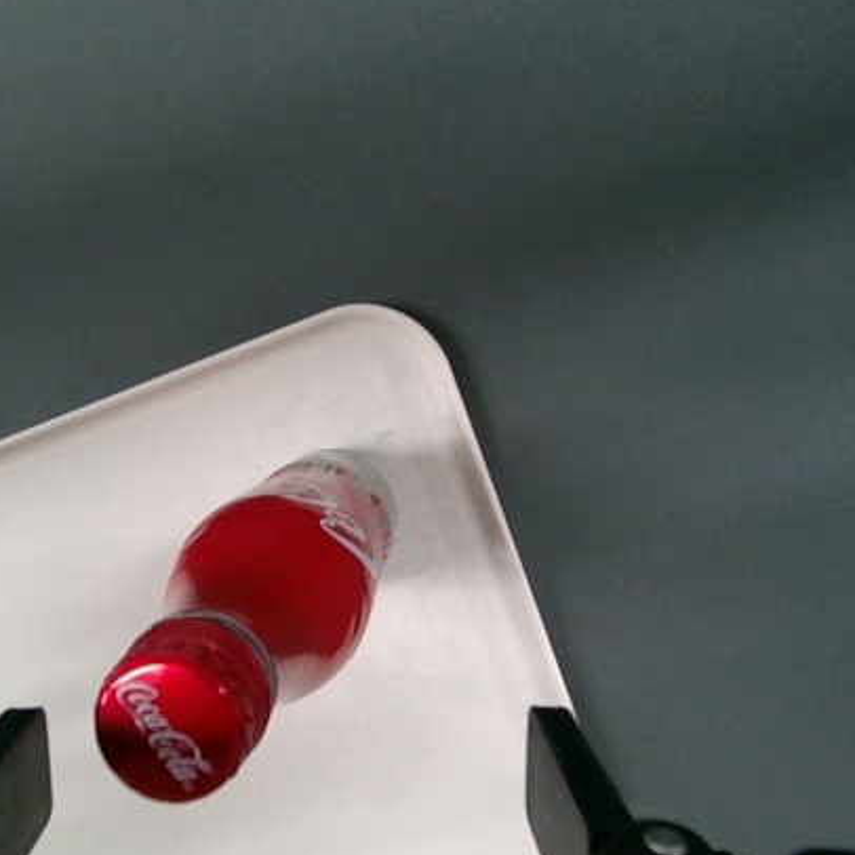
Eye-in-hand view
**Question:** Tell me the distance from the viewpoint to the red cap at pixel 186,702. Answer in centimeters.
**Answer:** I'd estimate 14.1 cm.

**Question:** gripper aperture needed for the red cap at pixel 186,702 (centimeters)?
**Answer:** Approximately 2.7 cm.

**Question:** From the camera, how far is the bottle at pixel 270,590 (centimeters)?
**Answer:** 18.4 cm, roughly.

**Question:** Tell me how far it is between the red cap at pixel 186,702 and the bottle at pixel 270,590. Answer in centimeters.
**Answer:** 4.6 cm

